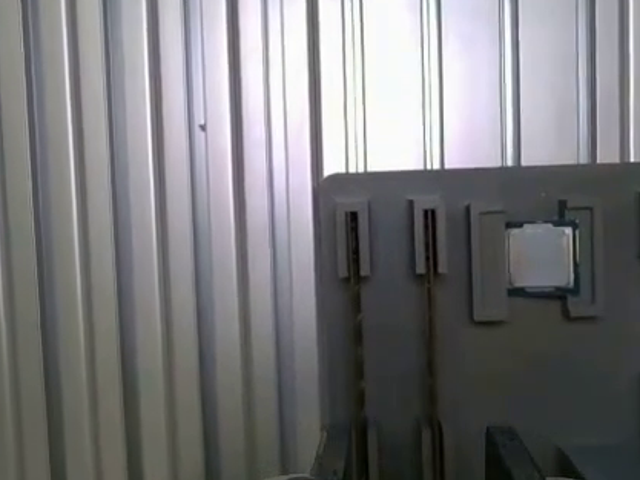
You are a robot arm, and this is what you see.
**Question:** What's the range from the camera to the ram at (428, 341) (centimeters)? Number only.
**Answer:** 29.6

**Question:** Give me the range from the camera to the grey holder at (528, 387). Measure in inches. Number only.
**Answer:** 11.6

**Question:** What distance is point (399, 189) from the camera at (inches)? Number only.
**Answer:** 11.6

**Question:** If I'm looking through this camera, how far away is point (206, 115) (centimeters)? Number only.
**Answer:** 31.1

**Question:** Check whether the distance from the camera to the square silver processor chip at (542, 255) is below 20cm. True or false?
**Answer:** False

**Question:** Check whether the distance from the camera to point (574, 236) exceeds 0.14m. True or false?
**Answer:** True

